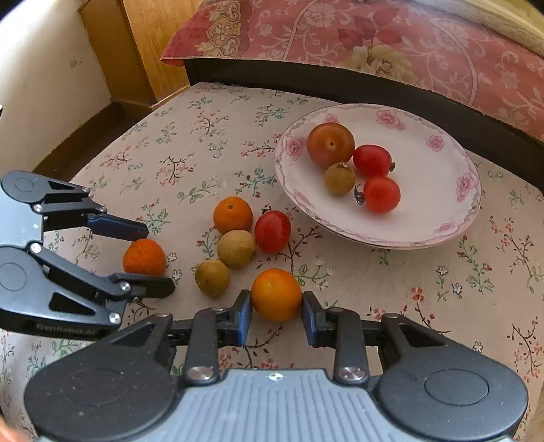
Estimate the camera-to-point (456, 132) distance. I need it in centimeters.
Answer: 23.2
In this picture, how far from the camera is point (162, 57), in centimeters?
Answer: 37.8
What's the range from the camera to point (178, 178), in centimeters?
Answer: 26.0
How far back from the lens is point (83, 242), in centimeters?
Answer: 22.4
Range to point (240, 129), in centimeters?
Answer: 30.2
